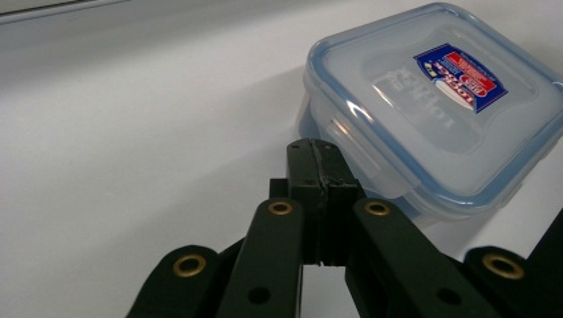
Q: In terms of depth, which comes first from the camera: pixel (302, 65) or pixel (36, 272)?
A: Pixel (36, 272)
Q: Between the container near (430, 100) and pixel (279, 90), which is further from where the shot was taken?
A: Pixel (279, 90)
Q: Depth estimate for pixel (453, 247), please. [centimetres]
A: Roughly 14.3 cm
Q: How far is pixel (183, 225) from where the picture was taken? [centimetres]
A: Roughly 12.3 cm
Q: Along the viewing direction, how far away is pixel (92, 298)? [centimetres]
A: Roughly 10.3 cm
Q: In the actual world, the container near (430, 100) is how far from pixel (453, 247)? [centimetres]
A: Roughly 7.7 cm
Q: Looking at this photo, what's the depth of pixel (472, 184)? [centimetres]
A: Roughly 9.9 cm
